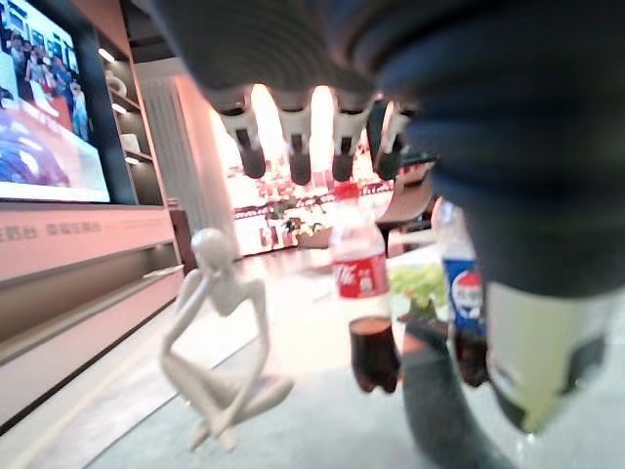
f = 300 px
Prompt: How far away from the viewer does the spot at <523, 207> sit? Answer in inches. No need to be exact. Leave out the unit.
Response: 2

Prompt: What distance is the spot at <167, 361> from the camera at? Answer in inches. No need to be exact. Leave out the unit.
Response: 13

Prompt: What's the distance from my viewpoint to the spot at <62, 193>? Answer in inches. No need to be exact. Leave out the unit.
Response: 73

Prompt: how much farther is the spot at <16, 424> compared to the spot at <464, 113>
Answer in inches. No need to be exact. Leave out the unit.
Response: 39

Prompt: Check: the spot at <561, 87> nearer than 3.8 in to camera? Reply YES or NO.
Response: YES

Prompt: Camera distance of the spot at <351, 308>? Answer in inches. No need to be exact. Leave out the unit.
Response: 13

